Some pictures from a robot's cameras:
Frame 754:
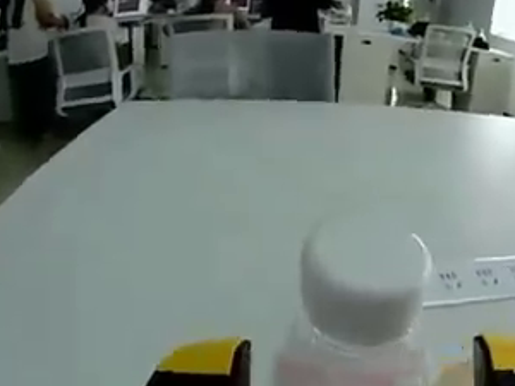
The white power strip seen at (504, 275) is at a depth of 0.295 m.
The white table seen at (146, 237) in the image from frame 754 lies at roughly 0.384 m from the camera.
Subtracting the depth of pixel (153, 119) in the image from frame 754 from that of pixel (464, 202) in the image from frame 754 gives -0.315 m.
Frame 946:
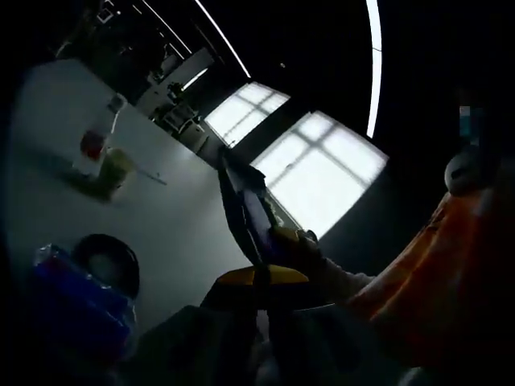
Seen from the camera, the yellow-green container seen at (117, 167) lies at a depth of 0.219 m.
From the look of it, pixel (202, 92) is 4.696 m from the camera.
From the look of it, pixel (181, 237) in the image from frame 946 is 0.383 m from the camera.
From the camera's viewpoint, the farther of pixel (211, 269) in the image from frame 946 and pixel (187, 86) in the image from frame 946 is pixel (187, 86) in the image from frame 946.
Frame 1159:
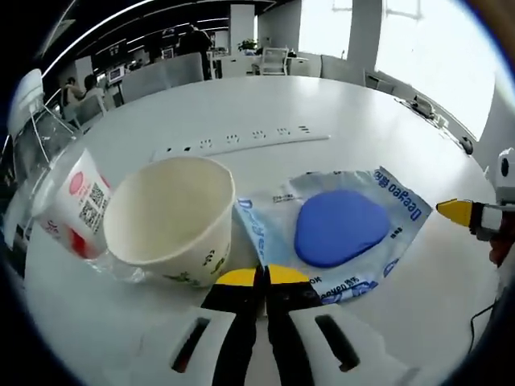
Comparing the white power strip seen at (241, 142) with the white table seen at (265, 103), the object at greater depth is the white table.
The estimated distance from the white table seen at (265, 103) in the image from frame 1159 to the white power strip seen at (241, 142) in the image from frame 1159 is 0.183 m.
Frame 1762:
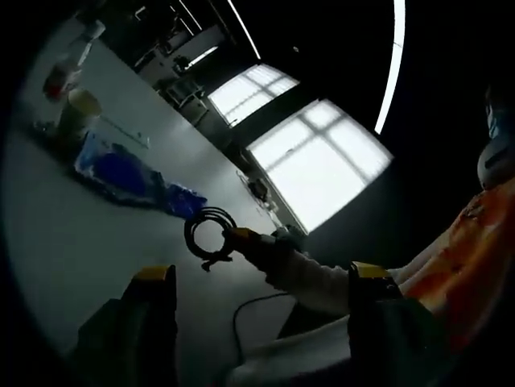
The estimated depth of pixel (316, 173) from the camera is 2.372 m.
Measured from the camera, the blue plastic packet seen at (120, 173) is 0.223 m away.
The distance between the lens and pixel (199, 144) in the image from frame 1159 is 0.242 m.
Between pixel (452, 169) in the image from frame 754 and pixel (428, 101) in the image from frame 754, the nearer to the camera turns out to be pixel (452, 169) in the image from frame 754.
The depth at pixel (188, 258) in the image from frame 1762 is 0.289 m.
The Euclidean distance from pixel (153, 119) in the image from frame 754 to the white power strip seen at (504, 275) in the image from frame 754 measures 0.678 m.
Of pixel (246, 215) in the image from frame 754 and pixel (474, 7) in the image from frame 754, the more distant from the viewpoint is pixel (474, 7) in the image from frame 754.
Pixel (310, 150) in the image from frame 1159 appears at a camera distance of 0.237 m.
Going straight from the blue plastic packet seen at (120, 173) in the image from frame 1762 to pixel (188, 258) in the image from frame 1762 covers 0.204 m.
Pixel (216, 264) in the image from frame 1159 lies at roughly 0.087 m from the camera.
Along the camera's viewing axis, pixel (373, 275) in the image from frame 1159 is 0.112 m out.
